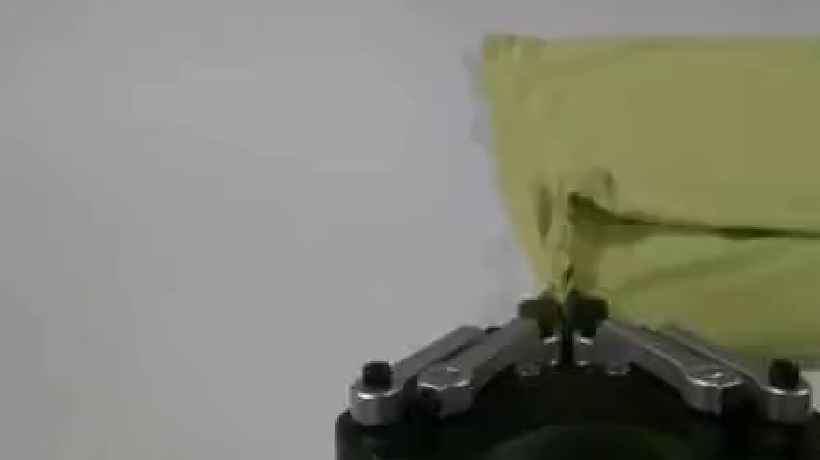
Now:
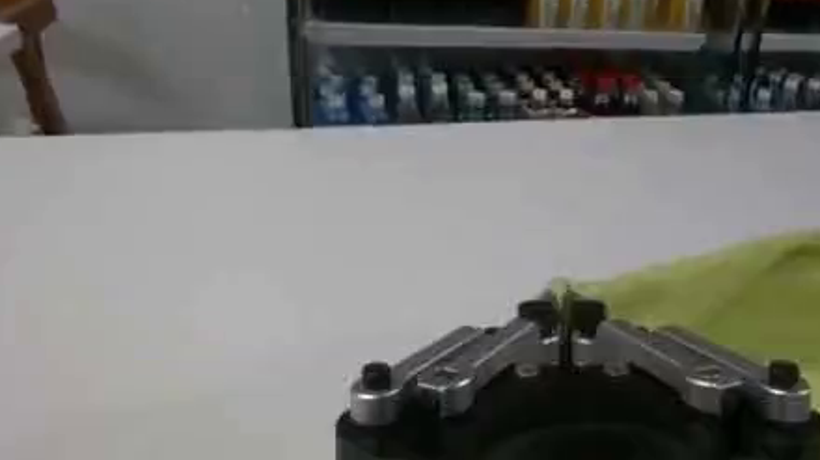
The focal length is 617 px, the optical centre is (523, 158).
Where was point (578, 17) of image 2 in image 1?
out of view
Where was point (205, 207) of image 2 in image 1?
[323, 5]
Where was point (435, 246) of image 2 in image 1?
[495, 30]
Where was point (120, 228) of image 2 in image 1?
[263, 17]
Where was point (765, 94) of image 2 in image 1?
out of view
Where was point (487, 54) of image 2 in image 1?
out of view
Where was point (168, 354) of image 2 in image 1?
[301, 84]
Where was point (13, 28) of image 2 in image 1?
out of view
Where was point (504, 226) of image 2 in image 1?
[554, 18]
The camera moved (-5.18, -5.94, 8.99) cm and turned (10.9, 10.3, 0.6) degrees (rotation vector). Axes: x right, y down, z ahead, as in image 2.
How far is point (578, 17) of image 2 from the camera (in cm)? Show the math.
In image 1: out of view, so can't triangulate
Estimated depth ≈ 133.4 cm
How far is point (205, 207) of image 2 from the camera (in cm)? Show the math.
In image 1: (323, 5)
Lens distortion: small
Corrected for the turn = (323, 5) rotated by (-10.9, -10.3, -0.6) degrees = (198, 121)
Shift in y = 121 - 207 = -86 px
Pixels from centre = 121 - 158 = -37 px
Depth = (focal length · move down - pixels from centre · move ahead) / shift = (617 · (-5.94) - (-37) · 8.99) / (-86) = (-3664.98 - (-332.63)) / (-86) = -3332.35 / (-86) = 38.7 cm
